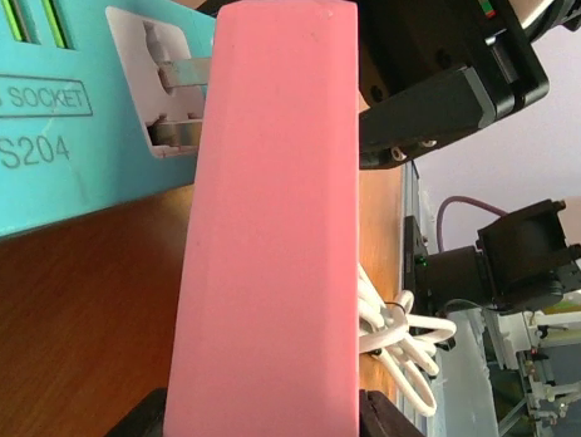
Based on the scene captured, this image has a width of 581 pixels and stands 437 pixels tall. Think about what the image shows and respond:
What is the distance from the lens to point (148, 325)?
13.9 cm

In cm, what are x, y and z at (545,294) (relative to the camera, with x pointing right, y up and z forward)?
(22.1, -6.6, 43.4)

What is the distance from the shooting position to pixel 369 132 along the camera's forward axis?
16.6 cm

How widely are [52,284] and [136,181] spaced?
0.117 ft

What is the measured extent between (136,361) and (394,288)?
34.4 centimetres

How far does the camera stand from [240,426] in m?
0.073

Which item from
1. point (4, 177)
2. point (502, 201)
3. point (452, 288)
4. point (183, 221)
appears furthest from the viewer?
point (502, 201)

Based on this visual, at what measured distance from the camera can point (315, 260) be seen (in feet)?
0.277

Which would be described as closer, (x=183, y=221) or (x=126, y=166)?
(x=126, y=166)

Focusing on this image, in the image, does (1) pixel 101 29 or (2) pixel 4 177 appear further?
(1) pixel 101 29

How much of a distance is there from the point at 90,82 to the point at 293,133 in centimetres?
4.0

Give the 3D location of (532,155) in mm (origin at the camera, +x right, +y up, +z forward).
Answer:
(356, 93, 746)

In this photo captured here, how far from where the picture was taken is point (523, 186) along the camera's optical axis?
0.779m

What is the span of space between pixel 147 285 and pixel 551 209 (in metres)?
0.406

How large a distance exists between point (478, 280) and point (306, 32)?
41.3 cm

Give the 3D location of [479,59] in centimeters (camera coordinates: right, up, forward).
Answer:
(6.2, 5.2, 16.7)

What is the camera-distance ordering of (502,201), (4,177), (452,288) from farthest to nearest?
(502,201)
(452,288)
(4,177)

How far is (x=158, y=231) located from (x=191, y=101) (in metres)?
0.046

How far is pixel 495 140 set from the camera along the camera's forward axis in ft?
2.438

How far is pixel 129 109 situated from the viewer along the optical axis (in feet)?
0.339

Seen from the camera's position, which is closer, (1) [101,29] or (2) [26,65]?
(2) [26,65]

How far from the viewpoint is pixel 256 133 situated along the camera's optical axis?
0.093m

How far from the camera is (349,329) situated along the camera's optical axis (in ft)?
0.262
